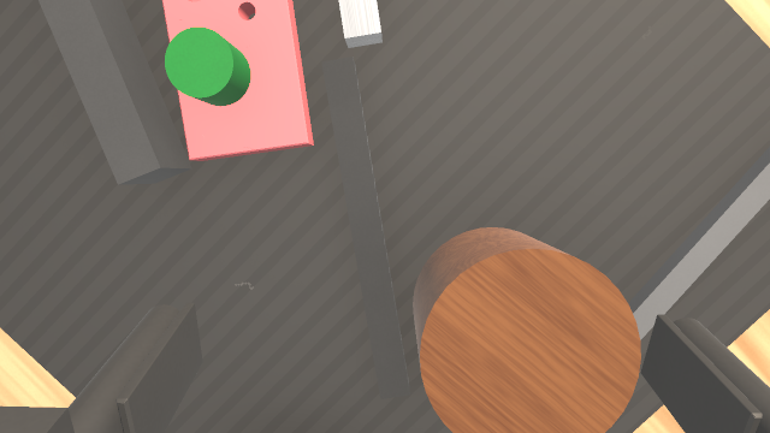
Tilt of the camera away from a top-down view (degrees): 5
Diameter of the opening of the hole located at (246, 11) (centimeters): 0.6
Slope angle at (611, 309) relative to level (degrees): 0
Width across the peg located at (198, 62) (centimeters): 2.1
